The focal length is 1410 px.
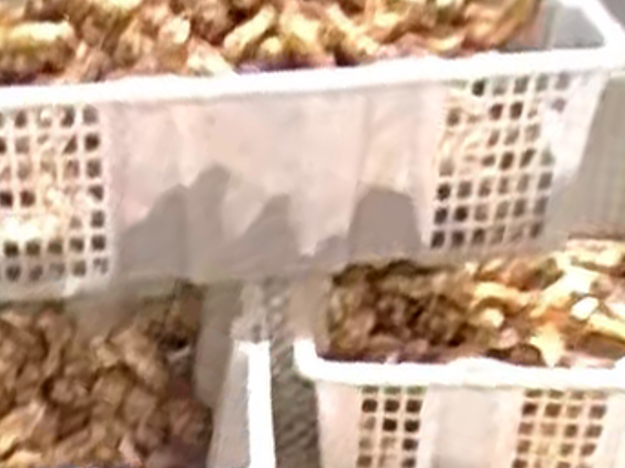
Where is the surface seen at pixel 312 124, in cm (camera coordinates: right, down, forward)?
(0.0, -6.7, 87.0)

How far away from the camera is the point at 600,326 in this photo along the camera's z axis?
1.207m

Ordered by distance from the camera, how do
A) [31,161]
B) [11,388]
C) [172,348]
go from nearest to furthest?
1. [31,161]
2. [11,388]
3. [172,348]

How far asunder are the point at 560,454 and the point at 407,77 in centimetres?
27.3

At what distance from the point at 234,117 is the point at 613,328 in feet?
1.518

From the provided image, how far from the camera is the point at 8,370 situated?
1.069 meters

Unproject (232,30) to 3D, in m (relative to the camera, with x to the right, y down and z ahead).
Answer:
(-0.059, -0.149, 1.032)

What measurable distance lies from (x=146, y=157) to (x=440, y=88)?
7.60 inches

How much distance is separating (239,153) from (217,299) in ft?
0.601

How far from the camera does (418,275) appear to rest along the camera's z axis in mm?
1147

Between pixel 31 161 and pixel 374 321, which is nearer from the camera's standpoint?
pixel 31 161

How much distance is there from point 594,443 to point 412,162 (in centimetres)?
22.3

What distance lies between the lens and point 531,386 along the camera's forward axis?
90.5 cm

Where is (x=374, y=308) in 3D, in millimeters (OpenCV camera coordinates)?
(51, 62, 1167)

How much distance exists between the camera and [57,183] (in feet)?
2.974

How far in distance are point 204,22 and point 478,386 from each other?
34.2 centimetres

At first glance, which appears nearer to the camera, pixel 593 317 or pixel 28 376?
pixel 28 376

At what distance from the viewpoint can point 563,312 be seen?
3.838 ft

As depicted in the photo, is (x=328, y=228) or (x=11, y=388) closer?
(x=328, y=228)

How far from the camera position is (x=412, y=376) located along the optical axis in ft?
2.967

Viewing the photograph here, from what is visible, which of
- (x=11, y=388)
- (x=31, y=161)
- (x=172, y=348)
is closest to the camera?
(x=31, y=161)

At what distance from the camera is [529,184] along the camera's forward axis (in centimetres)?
99.1

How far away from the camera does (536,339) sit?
1124mm
